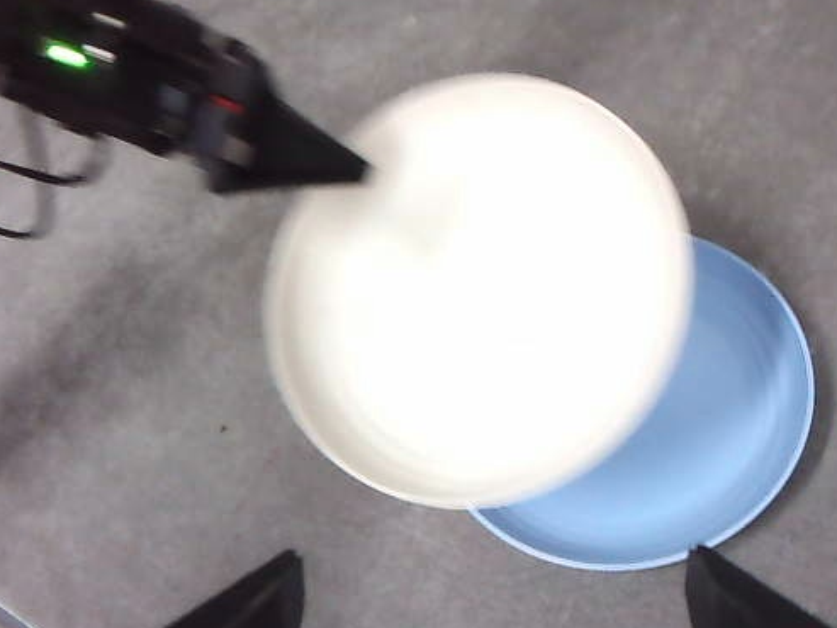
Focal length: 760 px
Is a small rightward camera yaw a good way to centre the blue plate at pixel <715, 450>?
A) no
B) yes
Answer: B) yes
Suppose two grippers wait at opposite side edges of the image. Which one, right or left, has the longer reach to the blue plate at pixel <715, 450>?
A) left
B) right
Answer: A) left
